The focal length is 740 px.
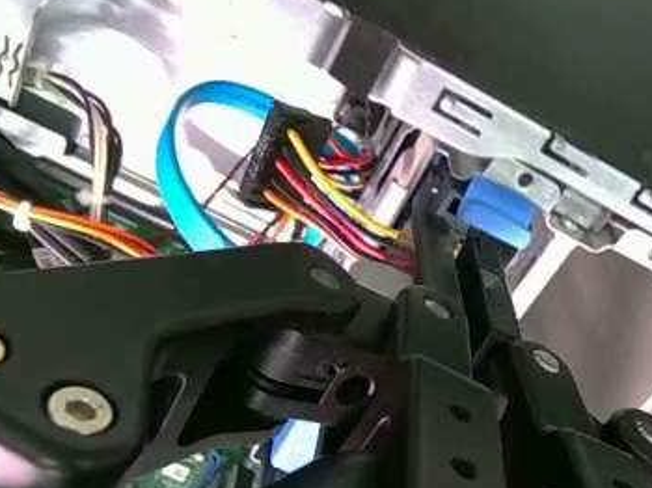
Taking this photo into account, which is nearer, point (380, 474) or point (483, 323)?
point (380, 474)

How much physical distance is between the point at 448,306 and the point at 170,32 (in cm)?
22.4

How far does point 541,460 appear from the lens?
103 millimetres

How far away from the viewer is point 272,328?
0.107m

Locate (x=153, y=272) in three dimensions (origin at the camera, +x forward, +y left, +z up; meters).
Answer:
(0.097, 0.022, -0.004)

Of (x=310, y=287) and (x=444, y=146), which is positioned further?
(x=444, y=146)

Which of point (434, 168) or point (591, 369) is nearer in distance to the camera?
point (434, 168)

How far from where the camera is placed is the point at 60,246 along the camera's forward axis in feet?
0.875

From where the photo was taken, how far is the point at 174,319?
90 mm

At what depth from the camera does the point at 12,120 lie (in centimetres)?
32.6

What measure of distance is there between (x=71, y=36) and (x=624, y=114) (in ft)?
0.813

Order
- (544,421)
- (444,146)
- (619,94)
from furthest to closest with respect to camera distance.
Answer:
(444,146) → (619,94) → (544,421)

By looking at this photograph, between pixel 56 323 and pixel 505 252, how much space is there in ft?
0.364

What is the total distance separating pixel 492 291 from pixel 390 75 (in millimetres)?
46

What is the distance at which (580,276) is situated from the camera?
11.34 inches

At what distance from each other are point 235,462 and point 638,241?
25.8 cm

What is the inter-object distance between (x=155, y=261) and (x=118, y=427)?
0.032 metres

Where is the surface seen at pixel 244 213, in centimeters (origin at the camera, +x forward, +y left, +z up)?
(34.2, 3.6, 1.3)

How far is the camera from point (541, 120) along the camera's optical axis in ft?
0.448

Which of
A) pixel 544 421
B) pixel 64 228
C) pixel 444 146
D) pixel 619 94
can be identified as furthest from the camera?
pixel 64 228

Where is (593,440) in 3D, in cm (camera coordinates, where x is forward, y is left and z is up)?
(10.1, -3.8, -2.8)

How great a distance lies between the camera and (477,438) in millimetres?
88

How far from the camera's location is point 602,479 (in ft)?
0.299
